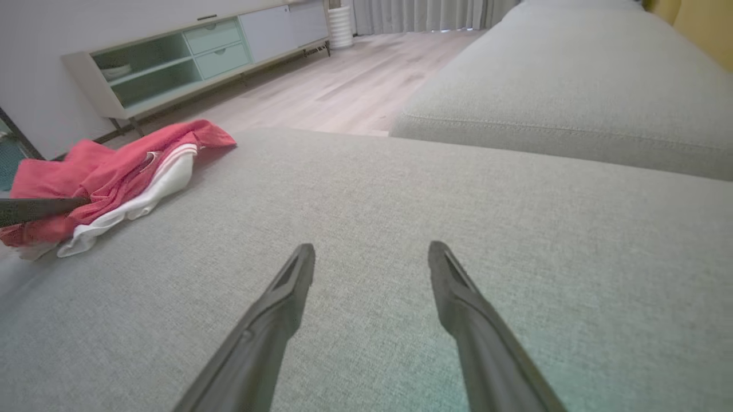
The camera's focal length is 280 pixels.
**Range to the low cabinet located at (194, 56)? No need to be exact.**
I'd say 180 cm.

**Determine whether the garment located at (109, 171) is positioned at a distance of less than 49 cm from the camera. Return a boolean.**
true

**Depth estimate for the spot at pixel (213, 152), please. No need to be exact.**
About 39 cm.

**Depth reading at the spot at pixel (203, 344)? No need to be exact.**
I'd say 16 cm.

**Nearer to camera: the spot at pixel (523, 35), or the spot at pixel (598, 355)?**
The spot at pixel (598, 355), I think.

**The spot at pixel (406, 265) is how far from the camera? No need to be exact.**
Estimated at 18 cm.

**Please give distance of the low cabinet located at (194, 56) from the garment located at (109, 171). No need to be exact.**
I'd say 205 cm.

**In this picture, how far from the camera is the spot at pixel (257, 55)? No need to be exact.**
I'd say 217 cm.

